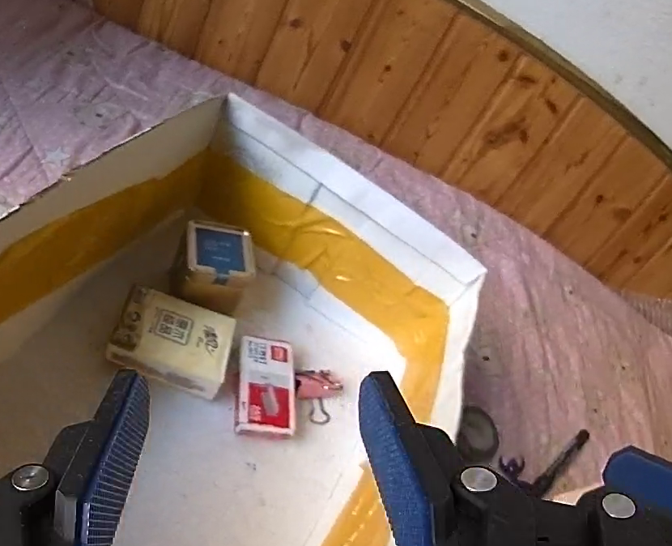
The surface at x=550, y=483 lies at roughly 39 centimeters from the camera.
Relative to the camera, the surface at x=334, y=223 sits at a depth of 36 centimeters.
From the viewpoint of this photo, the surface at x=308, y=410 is 34 centimeters away.
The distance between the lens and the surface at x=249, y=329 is 36 centimeters.
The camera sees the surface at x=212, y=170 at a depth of 37 centimeters.
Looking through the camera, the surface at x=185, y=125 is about 30 centimeters away.
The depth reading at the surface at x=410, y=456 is 9 centimeters.
